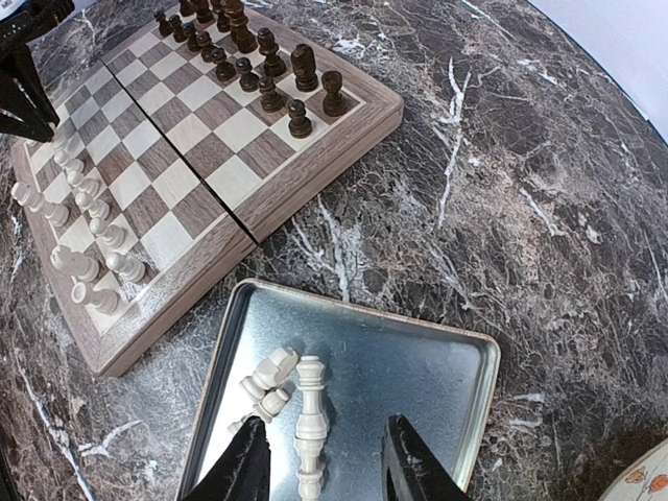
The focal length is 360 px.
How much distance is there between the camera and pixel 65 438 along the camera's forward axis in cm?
20.3

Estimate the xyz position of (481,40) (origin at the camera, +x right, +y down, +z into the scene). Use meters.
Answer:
(0.154, -0.206, 0.285)

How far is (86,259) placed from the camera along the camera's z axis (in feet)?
0.672

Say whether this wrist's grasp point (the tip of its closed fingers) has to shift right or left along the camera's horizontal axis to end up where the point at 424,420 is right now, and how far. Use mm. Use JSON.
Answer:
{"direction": "right", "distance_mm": 59}

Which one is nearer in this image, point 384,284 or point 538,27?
point 384,284

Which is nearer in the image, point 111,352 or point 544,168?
point 111,352

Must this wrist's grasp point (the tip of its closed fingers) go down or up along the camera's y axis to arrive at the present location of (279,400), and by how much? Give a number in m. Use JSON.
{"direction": "down", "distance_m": 0.034}

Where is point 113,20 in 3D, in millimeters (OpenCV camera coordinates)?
(-295, -322, 367)

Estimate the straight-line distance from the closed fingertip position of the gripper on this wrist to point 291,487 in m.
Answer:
0.134

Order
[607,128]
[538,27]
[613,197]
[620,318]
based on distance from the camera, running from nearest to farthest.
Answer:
[620,318], [613,197], [607,128], [538,27]

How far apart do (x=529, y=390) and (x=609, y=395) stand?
0.227ft

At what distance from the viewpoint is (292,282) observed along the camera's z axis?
8.99 inches

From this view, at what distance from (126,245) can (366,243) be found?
163 millimetres

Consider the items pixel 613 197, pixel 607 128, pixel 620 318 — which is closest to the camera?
pixel 620 318

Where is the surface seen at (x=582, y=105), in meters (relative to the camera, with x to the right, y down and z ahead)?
(0.240, -0.135, 0.254)

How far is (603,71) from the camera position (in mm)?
269

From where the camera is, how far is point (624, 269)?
206 millimetres

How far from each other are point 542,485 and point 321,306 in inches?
7.62

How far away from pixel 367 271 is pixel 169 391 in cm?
15.5

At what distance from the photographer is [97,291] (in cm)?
19.4

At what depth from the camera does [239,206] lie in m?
0.219

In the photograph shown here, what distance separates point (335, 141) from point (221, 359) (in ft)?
0.517

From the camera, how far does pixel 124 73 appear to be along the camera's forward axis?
281mm

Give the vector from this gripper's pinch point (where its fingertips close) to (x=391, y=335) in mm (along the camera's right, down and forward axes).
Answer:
(41, -1, 117)

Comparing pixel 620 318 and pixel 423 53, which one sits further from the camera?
pixel 423 53

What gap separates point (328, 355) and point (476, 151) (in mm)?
181

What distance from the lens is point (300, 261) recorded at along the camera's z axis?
232mm
